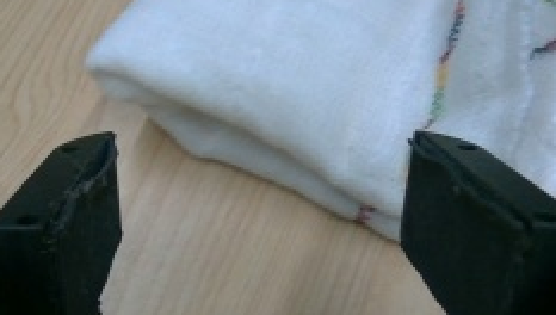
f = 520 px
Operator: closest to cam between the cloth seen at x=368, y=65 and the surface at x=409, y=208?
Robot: Looks like the surface at x=409, y=208.
